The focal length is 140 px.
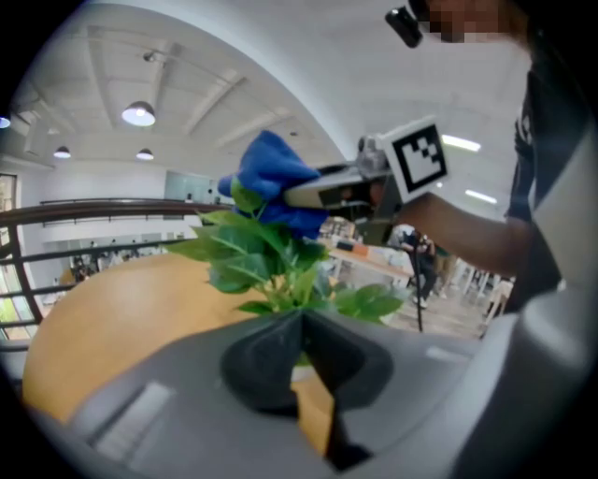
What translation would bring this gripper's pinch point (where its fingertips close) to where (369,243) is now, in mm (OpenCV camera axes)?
(88, -49, 76)

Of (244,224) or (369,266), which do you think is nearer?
(244,224)

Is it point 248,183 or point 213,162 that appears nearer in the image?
point 248,183

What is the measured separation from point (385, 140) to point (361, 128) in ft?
12.397

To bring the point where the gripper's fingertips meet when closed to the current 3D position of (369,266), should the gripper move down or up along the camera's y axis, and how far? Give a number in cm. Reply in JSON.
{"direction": "down", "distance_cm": 16.4}

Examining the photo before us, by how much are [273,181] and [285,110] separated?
3.834 m

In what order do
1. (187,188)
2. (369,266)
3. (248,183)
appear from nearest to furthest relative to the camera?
1. (248,183)
2. (369,266)
3. (187,188)

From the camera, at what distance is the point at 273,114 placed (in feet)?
9.061

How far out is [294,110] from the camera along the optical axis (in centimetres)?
122.3

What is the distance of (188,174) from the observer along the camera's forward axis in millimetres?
4305

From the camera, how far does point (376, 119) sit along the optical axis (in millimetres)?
2526

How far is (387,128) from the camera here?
2.697m

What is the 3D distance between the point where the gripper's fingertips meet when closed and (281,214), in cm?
10.8

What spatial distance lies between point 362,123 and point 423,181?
3.893m

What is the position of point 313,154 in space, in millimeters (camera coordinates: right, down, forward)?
(449, -3089, 4577)

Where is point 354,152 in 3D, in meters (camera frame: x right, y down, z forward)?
(1.124, -1.845, 2.567)

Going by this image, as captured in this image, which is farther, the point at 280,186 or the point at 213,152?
the point at 213,152

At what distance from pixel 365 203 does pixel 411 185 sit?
51 mm

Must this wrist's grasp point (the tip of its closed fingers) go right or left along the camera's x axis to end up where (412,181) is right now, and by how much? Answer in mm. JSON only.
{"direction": "right", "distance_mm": 93}

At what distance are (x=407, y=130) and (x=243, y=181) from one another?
0.520ft

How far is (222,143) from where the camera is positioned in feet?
14.260

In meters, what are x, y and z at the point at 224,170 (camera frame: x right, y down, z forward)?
(-3.300, -3.042, 5.295)

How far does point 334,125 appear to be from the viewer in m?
1.692

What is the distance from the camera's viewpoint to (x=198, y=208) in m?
0.750

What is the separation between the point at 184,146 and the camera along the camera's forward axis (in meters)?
3.609

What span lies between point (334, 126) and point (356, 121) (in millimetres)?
1218

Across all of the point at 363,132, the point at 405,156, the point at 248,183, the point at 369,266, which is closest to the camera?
the point at 405,156
